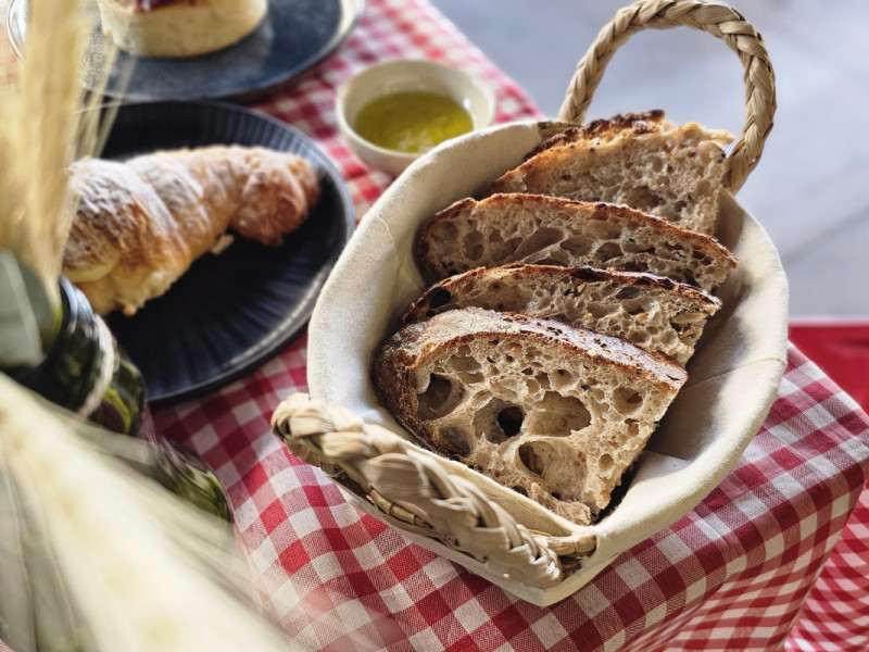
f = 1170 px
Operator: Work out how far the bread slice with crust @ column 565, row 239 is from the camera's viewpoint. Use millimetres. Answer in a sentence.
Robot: The camera sees the bread slice with crust @ column 565, row 239 at a depth of 553mm.
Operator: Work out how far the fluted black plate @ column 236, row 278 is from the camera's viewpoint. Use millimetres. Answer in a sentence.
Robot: The camera sees the fluted black plate @ column 236, row 278 at a depth of 651mm.
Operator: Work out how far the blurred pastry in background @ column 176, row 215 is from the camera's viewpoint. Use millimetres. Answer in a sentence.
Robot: The camera sees the blurred pastry in background @ column 176, row 215 at a depth of 642mm.
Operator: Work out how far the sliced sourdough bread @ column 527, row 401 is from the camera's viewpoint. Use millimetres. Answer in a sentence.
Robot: The camera sees the sliced sourdough bread @ column 527, row 401 at a depth of 504mm.
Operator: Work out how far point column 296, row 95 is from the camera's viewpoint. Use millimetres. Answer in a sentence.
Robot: The camera sees point column 296, row 95 at a depth of 782mm.
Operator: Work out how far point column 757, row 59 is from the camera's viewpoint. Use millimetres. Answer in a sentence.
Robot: The camera sees point column 757, row 59 at a depth of 520mm.
